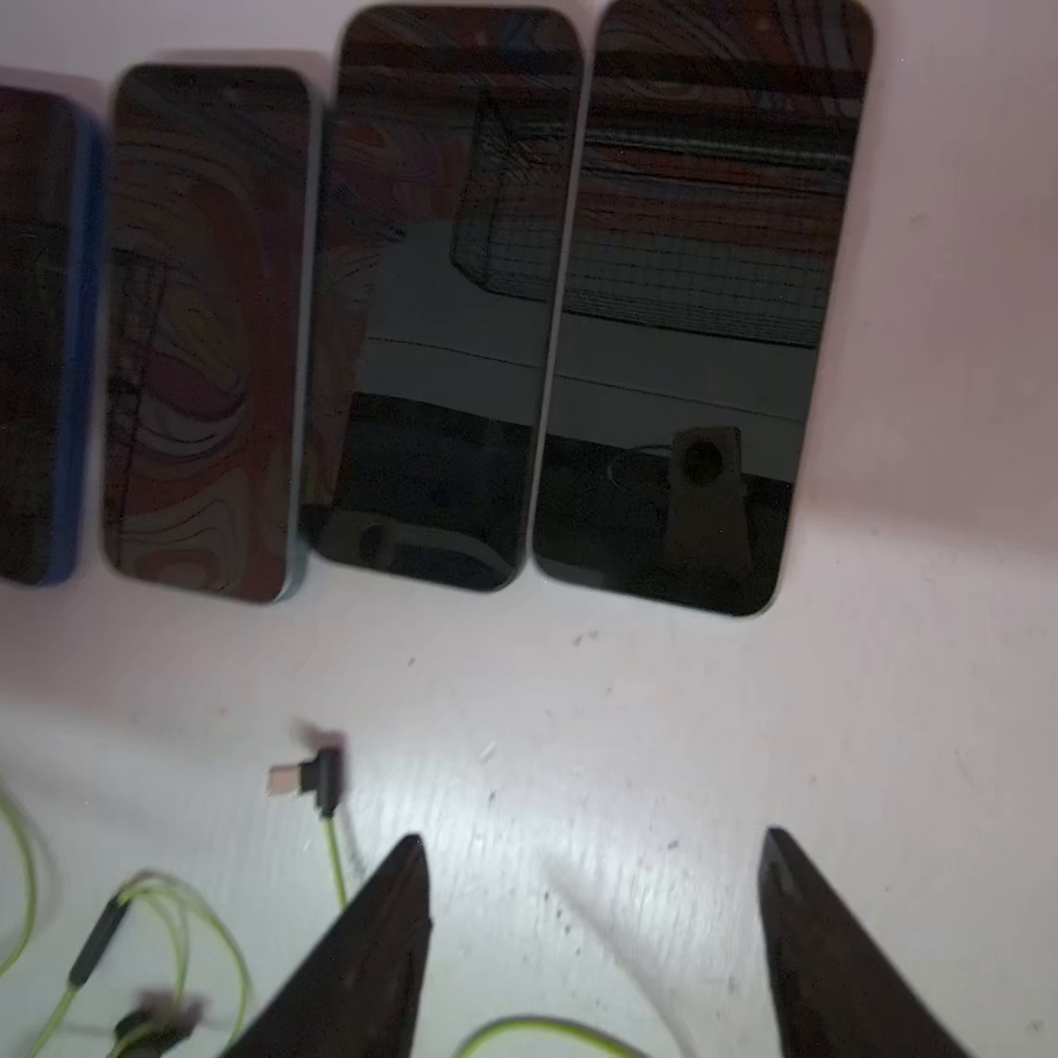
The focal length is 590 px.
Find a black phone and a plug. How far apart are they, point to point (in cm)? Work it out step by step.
Black phone: pixel (448, 163), depth ≈ 16.8 cm
Plug: pixel (319, 777), depth ≈ 19.0 cm
Difference in the image plane ≈ 17.7 cm
Depth difference = 19.0 − 16.8 = 2.2 cm
Straight-line distance = √(difference in the image plane² + depth difference²) = √(17.7² + 2.2²) = 17.8 cm
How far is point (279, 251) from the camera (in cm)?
17.8
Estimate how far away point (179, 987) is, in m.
0.211
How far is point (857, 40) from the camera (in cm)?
15.1
